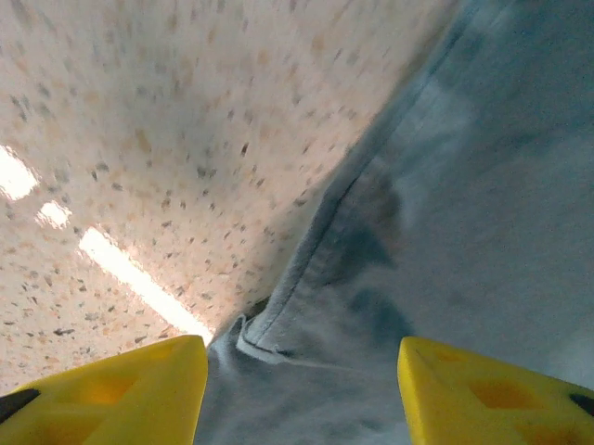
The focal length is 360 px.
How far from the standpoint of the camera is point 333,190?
0.439 ft

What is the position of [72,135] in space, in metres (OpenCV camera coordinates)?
(-0.065, -0.025, 0.103)

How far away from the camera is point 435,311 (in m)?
0.18

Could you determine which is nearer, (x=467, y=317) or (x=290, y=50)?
(x=290, y=50)

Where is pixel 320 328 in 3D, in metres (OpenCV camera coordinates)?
(0.011, 0.048, 0.163)

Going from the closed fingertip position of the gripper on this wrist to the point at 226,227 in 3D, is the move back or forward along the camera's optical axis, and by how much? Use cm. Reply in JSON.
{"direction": "forward", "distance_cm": 3.6}

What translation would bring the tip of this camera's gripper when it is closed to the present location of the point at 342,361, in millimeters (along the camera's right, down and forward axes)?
(21, 34, 85)

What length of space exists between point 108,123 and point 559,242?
20.8 centimetres

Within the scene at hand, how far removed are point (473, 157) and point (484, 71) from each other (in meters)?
0.03

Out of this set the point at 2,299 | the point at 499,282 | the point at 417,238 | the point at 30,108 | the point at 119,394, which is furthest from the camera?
the point at 499,282

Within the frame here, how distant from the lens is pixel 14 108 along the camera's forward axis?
0.317 ft

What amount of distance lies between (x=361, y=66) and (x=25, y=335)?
0.486ft

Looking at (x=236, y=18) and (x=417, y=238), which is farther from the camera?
(x=417, y=238)

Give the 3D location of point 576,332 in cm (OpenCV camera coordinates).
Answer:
(17.7, 7.0, 22.6)

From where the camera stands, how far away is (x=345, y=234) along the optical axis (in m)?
0.14

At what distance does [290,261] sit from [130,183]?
0.212 feet

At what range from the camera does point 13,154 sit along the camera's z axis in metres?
0.10

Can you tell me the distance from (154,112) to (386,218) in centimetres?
9.3

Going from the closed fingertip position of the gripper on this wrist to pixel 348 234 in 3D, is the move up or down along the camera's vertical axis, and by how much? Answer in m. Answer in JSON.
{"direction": "up", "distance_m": 0.029}

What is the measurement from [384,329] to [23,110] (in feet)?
0.54

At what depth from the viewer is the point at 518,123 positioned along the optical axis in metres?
0.14

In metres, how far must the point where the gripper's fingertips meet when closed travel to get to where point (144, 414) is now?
0.04

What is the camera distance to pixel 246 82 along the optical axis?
109mm

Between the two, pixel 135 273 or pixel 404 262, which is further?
pixel 404 262

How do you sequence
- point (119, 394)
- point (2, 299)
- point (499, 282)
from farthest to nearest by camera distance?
1. point (499, 282)
2. point (2, 299)
3. point (119, 394)

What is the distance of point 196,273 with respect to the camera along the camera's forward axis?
13.4cm

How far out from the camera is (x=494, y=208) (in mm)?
159
